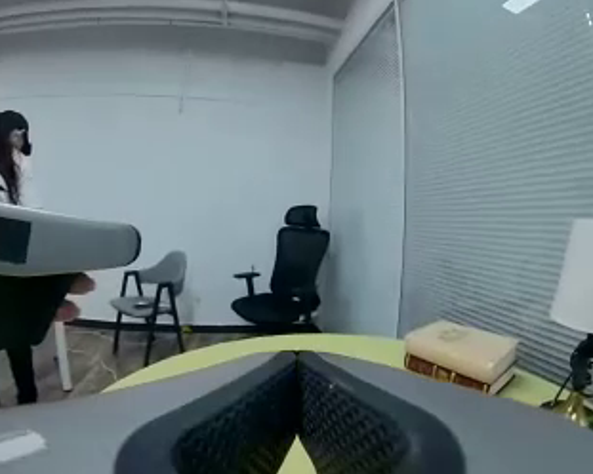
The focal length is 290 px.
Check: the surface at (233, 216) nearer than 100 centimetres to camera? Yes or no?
no
